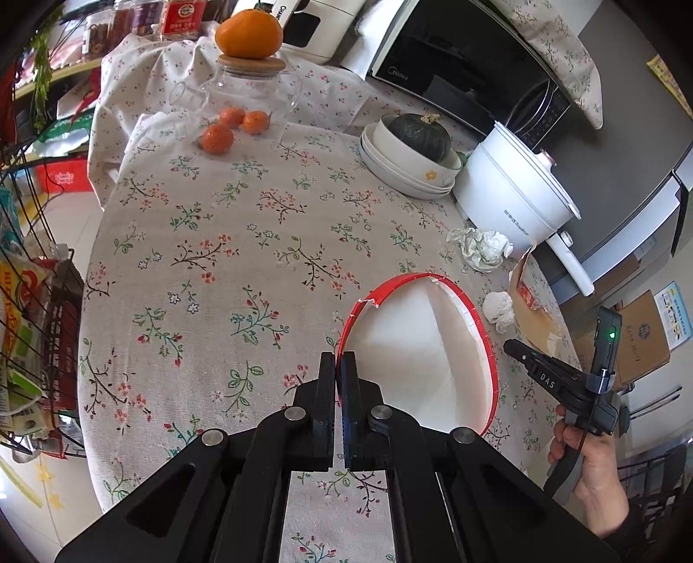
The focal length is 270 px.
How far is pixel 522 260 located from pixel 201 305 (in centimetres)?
47.4

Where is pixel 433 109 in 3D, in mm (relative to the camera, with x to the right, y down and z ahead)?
(211, -406, 462)

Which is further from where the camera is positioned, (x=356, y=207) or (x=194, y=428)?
(x=356, y=207)

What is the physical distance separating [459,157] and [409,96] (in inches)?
6.87

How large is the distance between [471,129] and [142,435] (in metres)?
0.788

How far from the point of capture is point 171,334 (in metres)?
0.177

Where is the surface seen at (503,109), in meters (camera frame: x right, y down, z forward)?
(0.386, -0.428, 0.422)

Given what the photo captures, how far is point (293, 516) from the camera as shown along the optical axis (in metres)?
0.143

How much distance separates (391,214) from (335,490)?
34.4 cm

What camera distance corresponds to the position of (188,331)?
185mm

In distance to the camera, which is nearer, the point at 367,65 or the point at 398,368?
the point at 398,368

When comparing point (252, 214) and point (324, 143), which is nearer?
point (252, 214)

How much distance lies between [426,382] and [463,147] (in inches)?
25.78

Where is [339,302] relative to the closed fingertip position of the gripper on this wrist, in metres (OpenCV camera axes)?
(0.001, -0.025, 0.126)

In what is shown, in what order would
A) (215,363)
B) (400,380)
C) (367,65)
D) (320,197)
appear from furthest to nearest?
(367,65), (320,197), (215,363), (400,380)

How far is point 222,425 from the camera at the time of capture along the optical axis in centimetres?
16.2

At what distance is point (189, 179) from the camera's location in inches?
10.10

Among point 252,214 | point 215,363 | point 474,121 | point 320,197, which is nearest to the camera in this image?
point 215,363

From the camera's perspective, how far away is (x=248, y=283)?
8.97 inches

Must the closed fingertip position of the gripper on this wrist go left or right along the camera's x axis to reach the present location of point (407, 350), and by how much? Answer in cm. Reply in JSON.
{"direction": "right", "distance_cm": 3.7}

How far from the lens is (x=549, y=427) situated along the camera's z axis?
284mm

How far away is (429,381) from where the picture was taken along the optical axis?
0.132m

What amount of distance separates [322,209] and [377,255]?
3.44 inches

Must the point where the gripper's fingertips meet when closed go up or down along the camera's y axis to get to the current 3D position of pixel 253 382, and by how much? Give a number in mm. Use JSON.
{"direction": "down", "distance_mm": 34}

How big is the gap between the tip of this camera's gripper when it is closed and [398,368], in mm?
32

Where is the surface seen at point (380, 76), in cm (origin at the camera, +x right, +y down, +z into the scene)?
(7.5, -39.2, 36.1)

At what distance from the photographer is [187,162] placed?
267 mm
